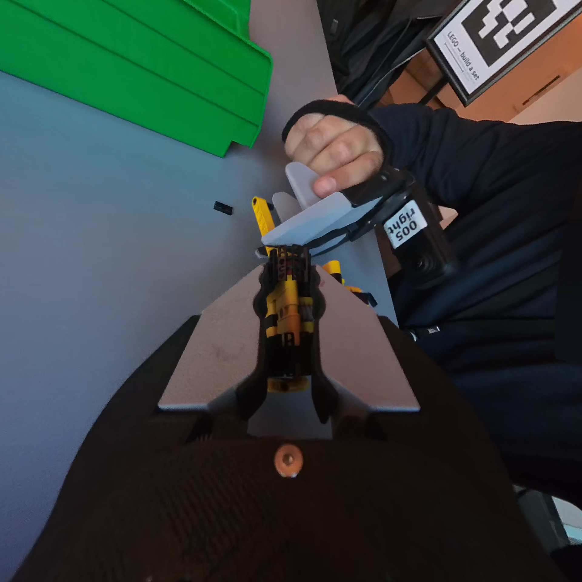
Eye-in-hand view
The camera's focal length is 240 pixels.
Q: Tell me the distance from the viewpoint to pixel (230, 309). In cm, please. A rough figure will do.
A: Relative to the camera, pixel (230, 309) sits at a depth of 10 cm.
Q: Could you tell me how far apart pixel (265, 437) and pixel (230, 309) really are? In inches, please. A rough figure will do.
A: Pixel (265, 437) and pixel (230, 309) sit about 5 in from each other.
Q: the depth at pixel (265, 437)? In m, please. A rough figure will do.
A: Looking through the camera, pixel (265, 437) is about 0.17 m away.
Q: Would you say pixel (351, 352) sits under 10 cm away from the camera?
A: Yep
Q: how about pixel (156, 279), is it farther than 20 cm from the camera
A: Nope
